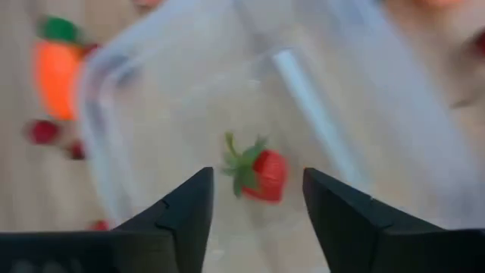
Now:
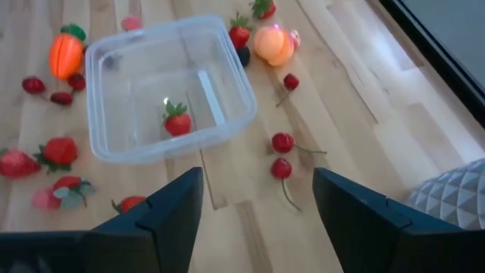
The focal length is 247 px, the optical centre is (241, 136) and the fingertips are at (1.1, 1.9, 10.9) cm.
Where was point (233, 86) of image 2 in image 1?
[356, 75]
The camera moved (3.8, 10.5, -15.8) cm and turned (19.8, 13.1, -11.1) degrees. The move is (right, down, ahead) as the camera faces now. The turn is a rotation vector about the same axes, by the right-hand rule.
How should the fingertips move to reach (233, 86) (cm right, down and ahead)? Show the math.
Same point in image 1: (356, 75)
Lens distortion: small
Without the rotation = (356, 75) rotated by (-19.8, -13.1, 11.1) degrees = (293, 179)
Disparity in y = 179 - 86 = 93 px
Pixels from centre = 179 - 136 = 43 px
Depth = (focal length * move down - pixels from centre * move ahead) / disparity = (247 * 10.5 - 43 * (-15.8)) / 93 = (2593.5 - (-679.4)) / 93 = 3272.9 / 93 = 35.2 cm
Right of the camera = (x - centre x) * depth / focal length = (233 - 241) * 35.2 / 247 = -1.1 cm
Down from the camera = (y - centre y) * depth / focal length = (86 - 136) * 35.2 / 247 = -7.1 cm
From the fingertips = (right, down, depth) - fingertips = (-1.1, -7.1, 35.2) - (1.1, 1.9, 10.9) = (-2.2, -9.0, 24.3) cm
If I closed now, would that point be between the fingertips? no
